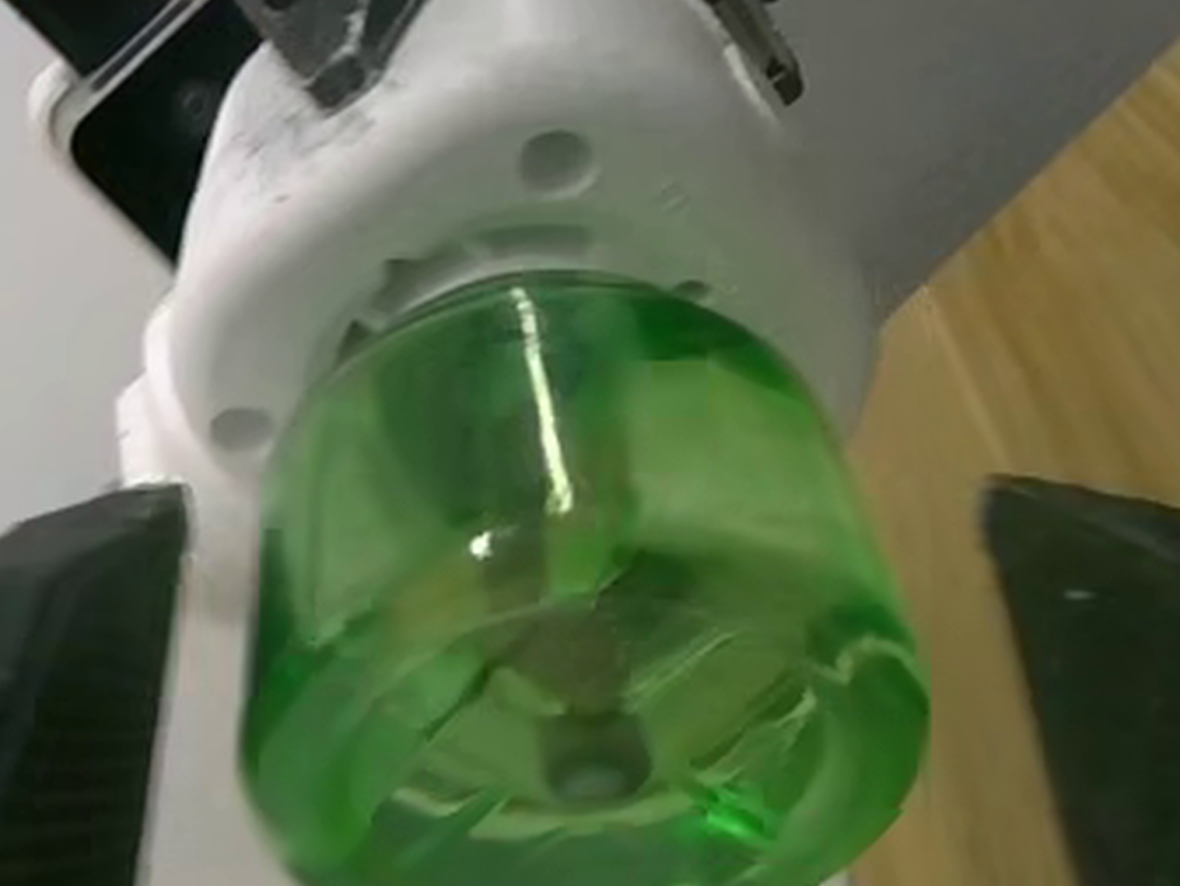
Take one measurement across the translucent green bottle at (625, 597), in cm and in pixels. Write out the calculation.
Physical size: about 4.4 cm
Edges: (241, 739), (859, 512)
Size in pixels = sqrt((859 - 241)^2 + (739 - 512)^2) = 658 px
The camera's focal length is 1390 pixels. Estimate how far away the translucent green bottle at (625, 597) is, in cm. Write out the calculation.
Distance from the camera = focal length * physical size / size in pixels = 1390 * 4.4 / 658 = 9.3 cm
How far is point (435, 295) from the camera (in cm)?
10.7
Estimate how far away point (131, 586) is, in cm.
8.3
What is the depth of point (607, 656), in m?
0.092
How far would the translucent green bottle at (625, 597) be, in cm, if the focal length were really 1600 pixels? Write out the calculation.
Distance from the camera = focal length * physical size / size in pixels = 1600 * 4.4 / 658 = 10.7 cm
